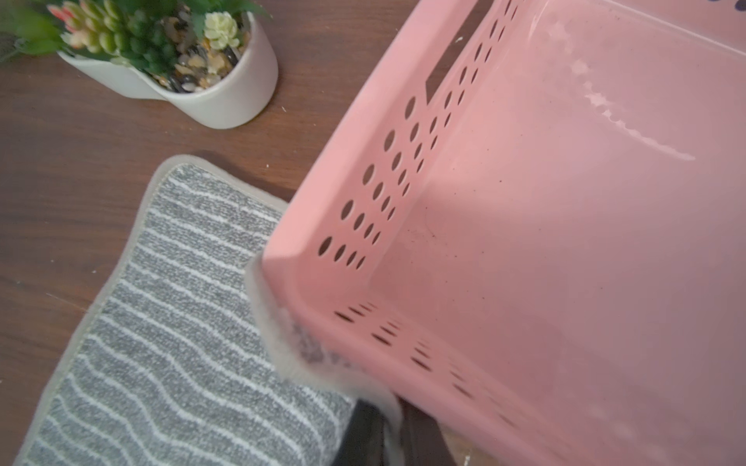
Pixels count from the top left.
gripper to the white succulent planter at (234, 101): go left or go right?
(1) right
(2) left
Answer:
(2) left
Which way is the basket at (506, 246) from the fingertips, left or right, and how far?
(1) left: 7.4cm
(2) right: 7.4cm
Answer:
(2) right: 7.4cm
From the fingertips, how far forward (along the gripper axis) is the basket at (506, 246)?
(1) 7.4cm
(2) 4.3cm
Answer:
(1) 7.4cm
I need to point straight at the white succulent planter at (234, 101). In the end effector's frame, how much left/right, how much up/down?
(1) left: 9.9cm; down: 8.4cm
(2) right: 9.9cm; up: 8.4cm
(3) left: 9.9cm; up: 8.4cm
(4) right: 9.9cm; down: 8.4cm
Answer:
(3) left: 9.9cm; up: 8.4cm
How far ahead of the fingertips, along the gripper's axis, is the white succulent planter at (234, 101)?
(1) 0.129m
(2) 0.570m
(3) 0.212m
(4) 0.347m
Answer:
(1) 0.129m
